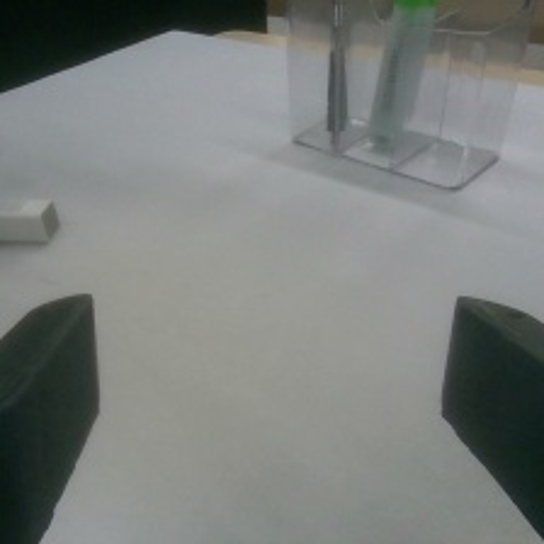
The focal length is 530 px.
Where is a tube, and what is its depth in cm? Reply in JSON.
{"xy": [397, 83], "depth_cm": 29.2}
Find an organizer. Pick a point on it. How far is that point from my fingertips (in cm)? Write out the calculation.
Where the fingertips would meet: pixel (264, 322), depth ≈ 11.2 cm
Organizer: pixel (460, 98), depth ≈ 27.2 cm
Ahead = object depth − fingertip depth = 27.2 − 11.2 = 16.0 cm
Right of the fingertips ≈ 11.4 cm
Down from the fingertips ≈ -10.6 cm
Total distance = √(ahead² + right² + down²) = √(16.0² + 11.4² + (-10.6)²) = 22.3 cm
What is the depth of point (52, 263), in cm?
29.4
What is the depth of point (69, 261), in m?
0.294
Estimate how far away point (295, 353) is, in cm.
22.2
